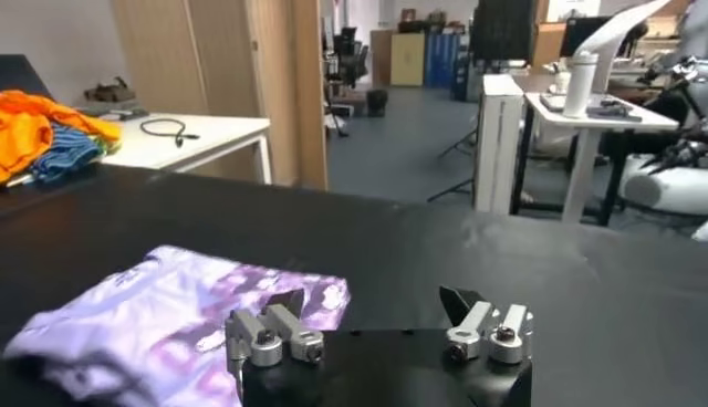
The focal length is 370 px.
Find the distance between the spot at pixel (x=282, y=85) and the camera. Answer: 2.288 m
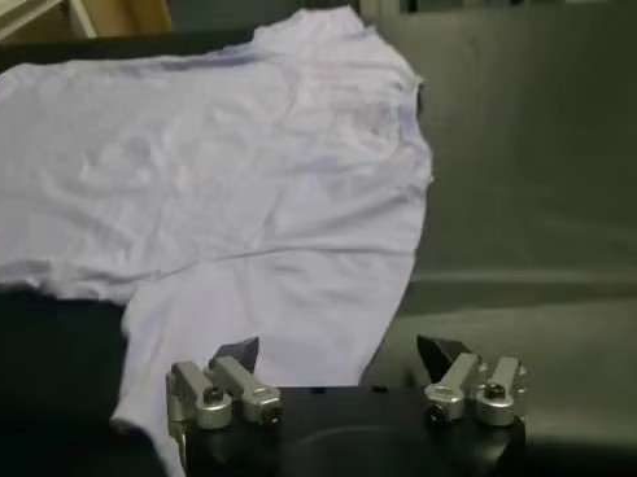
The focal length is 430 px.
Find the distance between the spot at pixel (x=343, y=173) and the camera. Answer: 0.356 m
